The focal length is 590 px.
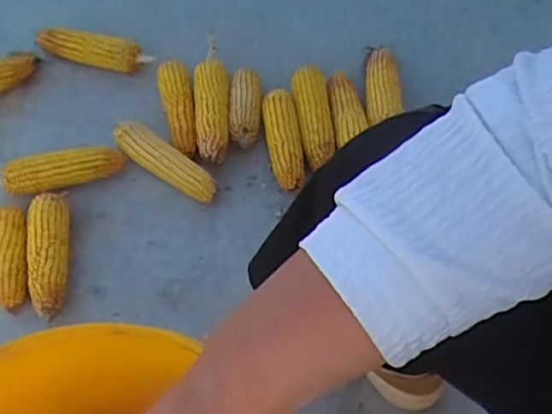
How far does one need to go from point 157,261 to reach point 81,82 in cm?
36.8

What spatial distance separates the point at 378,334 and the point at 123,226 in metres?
0.605

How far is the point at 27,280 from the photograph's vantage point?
0.750 metres

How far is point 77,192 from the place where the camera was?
0.837 m

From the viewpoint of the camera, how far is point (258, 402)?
0.258 meters

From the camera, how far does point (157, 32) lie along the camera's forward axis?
100.7cm

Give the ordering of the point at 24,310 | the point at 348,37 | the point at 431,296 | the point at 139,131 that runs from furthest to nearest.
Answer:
the point at 348,37 > the point at 139,131 > the point at 24,310 > the point at 431,296

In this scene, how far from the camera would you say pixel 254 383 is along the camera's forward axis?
0.847ft

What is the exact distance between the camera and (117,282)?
78.1 cm

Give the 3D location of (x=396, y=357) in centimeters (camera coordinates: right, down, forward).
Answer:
(5.7, 7.1, 28.0)

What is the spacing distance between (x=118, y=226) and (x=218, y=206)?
5.51 inches

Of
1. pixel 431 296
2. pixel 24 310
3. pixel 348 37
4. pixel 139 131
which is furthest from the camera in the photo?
pixel 348 37

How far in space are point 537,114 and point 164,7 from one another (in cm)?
91.6

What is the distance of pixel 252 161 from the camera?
2.777 ft

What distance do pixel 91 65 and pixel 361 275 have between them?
32.79 inches

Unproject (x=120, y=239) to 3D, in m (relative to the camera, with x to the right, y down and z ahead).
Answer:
(-0.212, 0.044, 0.806)

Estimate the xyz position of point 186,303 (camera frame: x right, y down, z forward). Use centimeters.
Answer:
(-11.4, 12.2, 75.1)

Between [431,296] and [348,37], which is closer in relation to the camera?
[431,296]

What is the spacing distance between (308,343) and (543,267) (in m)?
0.114

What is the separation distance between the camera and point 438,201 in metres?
0.265

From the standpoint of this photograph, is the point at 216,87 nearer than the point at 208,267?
No

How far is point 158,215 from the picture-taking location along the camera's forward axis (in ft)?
2.705

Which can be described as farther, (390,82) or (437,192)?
(390,82)
